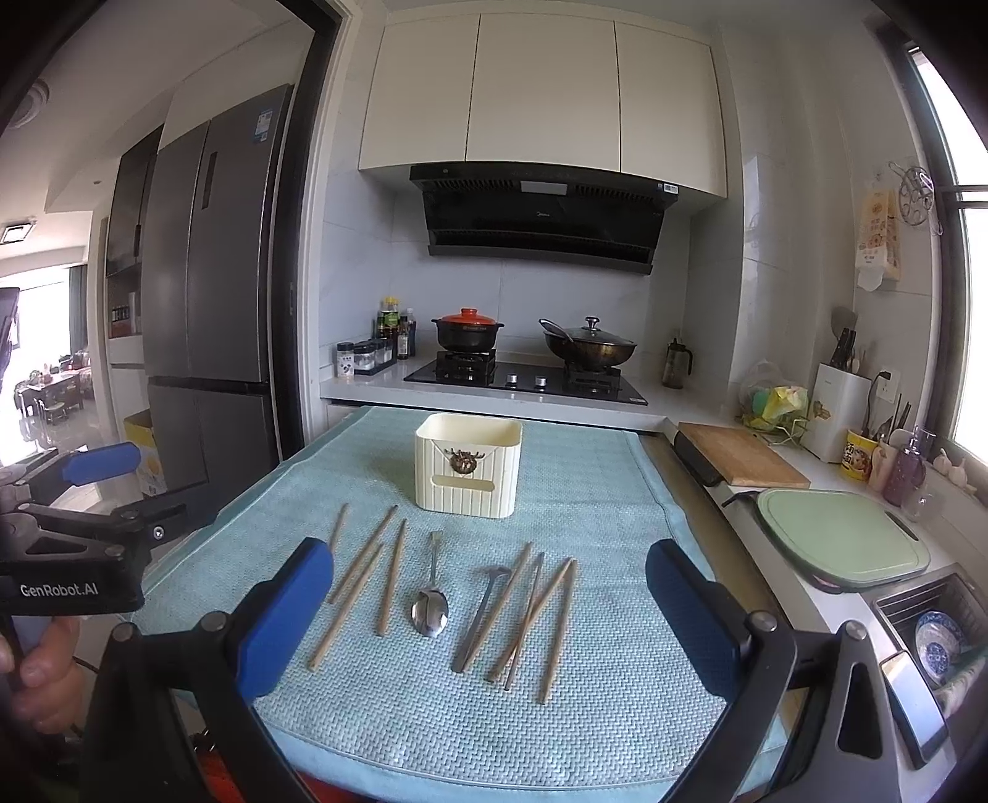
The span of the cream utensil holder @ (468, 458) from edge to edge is 15.5 centimeters.
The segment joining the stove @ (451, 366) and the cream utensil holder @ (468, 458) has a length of 74.9 centimeters.
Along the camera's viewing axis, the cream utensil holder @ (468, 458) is 55.3 centimeters out.
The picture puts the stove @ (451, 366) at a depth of 125.3 centimeters.
